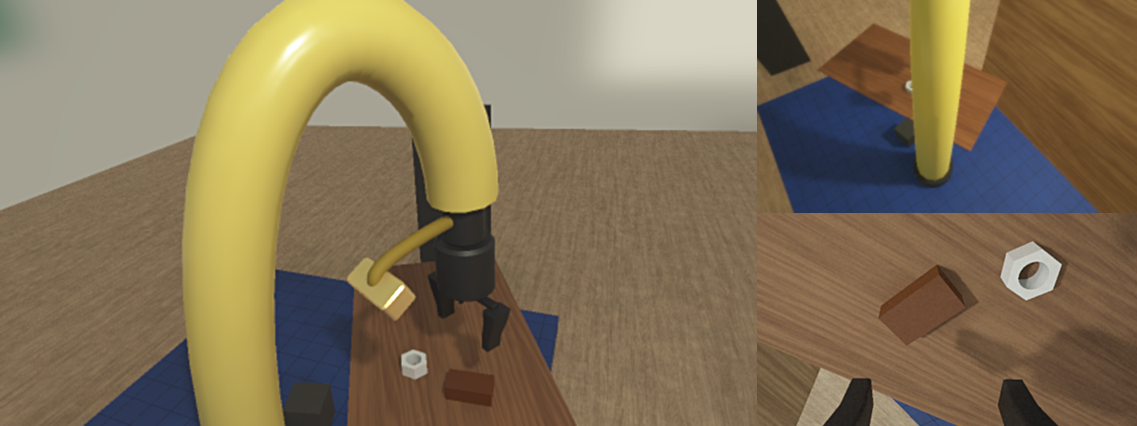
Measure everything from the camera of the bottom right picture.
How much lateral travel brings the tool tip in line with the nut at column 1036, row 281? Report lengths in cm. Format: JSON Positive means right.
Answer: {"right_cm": 7.5}
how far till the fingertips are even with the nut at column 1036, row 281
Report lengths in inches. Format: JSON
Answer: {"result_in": 3.2}
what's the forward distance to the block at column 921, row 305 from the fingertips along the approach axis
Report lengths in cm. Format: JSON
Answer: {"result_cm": 7.1}
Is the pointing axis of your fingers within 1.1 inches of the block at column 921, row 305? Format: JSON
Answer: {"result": true}
